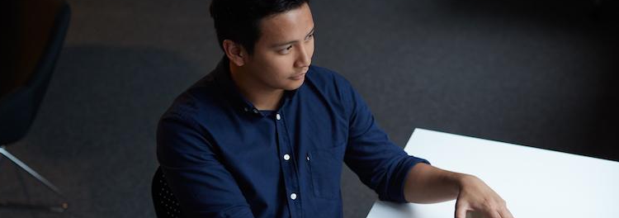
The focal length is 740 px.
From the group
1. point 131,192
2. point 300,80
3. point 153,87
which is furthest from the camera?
point 153,87

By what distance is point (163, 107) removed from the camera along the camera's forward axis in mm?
3215

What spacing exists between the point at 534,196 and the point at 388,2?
2530 millimetres

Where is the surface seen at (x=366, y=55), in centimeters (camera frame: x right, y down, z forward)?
(26, -25, 346)

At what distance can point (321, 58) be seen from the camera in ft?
11.4

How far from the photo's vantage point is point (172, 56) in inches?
141

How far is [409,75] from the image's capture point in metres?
3.27

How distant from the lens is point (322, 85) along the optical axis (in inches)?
61.3

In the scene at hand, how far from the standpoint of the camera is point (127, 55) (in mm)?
3634

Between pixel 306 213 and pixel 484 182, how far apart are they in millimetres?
375

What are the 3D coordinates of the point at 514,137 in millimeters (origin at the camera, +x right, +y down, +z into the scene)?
(782, 109, 2848)

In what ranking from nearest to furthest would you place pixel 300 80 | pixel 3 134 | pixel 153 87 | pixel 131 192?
pixel 300 80 → pixel 3 134 → pixel 131 192 → pixel 153 87

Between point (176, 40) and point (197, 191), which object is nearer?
point (197, 191)

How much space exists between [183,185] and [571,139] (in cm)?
185

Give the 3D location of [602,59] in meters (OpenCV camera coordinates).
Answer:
(1.25, -0.21, 3.21)

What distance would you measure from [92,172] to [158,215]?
144 centimetres

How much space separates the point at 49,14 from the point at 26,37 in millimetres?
192

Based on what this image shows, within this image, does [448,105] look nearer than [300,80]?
No

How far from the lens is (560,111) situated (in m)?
2.94

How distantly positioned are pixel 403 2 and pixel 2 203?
7.13ft

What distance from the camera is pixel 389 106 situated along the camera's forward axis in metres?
3.08

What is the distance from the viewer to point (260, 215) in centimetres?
154

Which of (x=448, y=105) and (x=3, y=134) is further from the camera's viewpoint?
(x=448, y=105)
